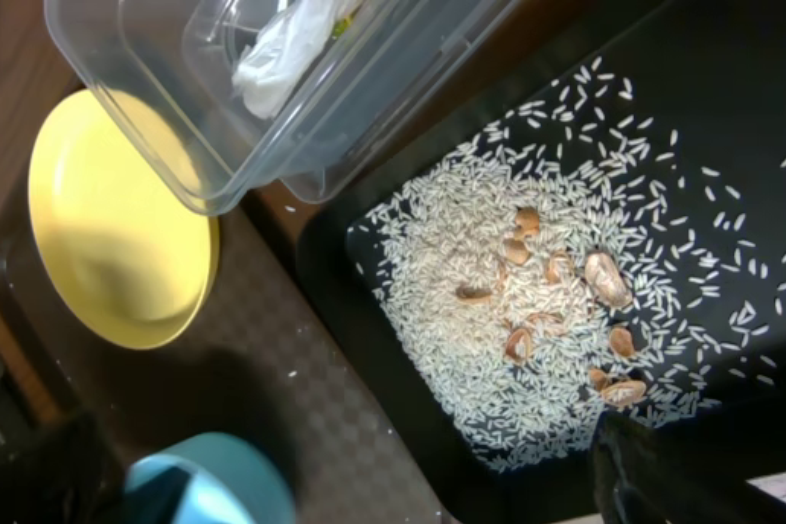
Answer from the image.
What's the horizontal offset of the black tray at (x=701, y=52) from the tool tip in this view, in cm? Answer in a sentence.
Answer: The horizontal offset in the image from the tool tip to the black tray at (x=701, y=52) is 14.3 cm to the right.
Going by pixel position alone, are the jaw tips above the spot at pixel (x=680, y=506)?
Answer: Yes.
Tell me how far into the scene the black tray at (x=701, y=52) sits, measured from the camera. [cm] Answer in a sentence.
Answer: The black tray at (x=701, y=52) sits 19.5 cm from the camera.
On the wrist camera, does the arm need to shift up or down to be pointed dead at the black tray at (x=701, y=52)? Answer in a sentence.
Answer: To point right at the black tray at (x=701, y=52), the image-frame shift for the gripper is up.
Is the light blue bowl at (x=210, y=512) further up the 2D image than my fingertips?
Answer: No.
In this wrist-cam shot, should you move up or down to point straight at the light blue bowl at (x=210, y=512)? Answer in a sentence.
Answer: To be aimed dead at the light blue bowl, I should move in my camera view down.
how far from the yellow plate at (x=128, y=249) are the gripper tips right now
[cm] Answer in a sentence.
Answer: The yellow plate lies roughly 32.4 cm from the fingertips.
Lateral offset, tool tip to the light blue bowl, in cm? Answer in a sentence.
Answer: The lateral shift required before the jaws line up with the light blue bowl is 9.3 cm to the left.
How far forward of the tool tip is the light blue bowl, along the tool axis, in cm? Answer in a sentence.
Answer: Measured along the approach axis, the fingertips are short of the light blue bowl by 17.5 cm.
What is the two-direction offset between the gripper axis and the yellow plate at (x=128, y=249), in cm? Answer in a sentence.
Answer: The sideways and vertical offset from the gripper's axis to the yellow plate at (x=128, y=249) is 16.1 cm to the left and 6.8 cm down.
